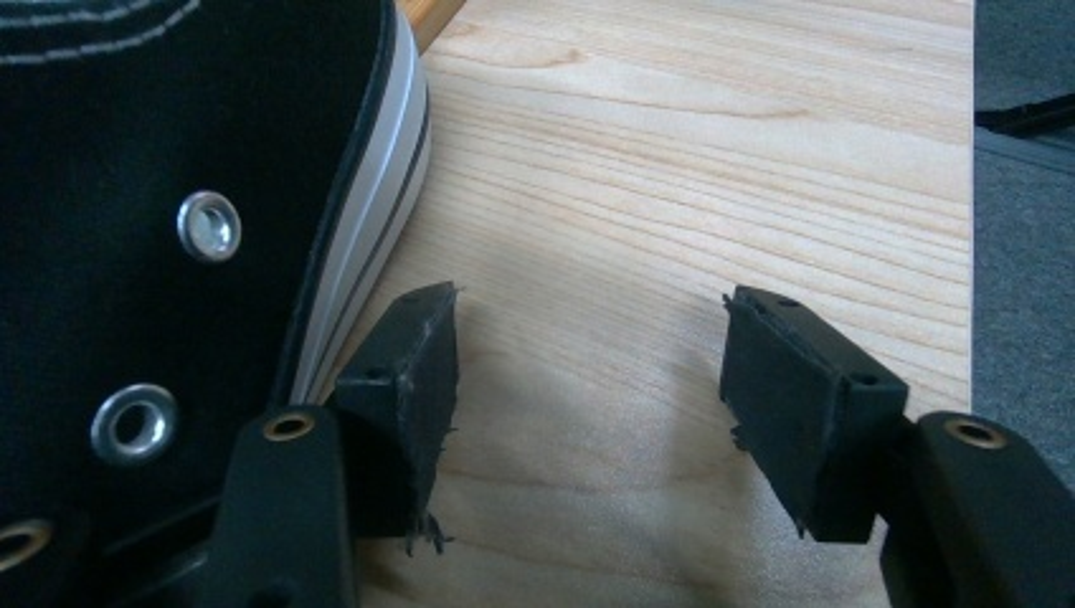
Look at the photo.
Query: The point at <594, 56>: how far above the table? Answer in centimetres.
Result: 0.0 cm
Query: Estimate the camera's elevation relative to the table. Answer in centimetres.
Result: 10.3 cm
